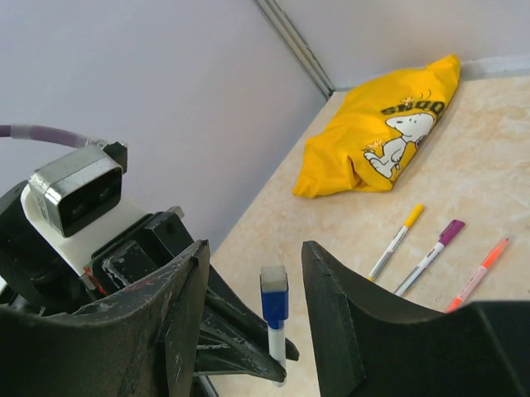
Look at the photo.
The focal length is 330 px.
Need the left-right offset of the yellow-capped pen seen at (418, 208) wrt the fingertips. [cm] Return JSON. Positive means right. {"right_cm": 23.4}
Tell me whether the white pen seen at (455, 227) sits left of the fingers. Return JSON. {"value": false}
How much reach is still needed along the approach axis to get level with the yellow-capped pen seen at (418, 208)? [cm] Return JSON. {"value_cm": 22.1}
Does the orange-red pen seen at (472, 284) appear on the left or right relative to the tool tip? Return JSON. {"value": "right"}
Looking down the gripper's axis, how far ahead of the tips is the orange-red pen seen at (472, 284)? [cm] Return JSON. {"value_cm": 8.6}
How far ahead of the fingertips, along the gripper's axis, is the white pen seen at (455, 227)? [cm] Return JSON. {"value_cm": 16.8}
